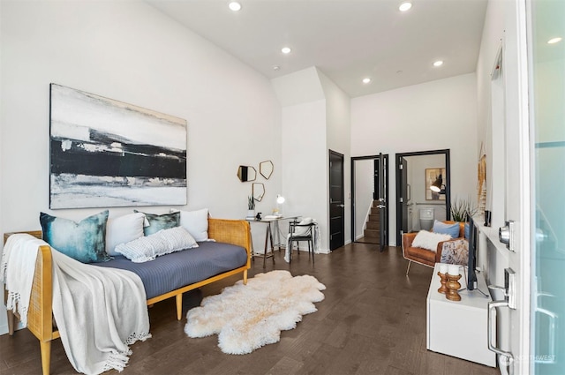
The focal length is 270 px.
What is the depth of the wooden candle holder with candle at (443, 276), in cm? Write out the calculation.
Opposite edges: (443, 263), (442, 293)
True size ≈ 22.9 cm
Size in pixels = √((443 - 442)² + (293 - 263)²) = 30 px
Depth = focal length × true size / size in pixels = 270 × 22.9 / 30 = 206.1 cm
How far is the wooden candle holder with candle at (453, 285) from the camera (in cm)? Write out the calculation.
Opposite edges: (454, 264), (452, 301)
True size ≈ 26.3 cm
Size in pixels = √((454 - 452)² + (301 - 264)²) = 37 px
Depth = focal length × true size / size in pixels = 270 × 26.3 / 37 = 191.9 cm
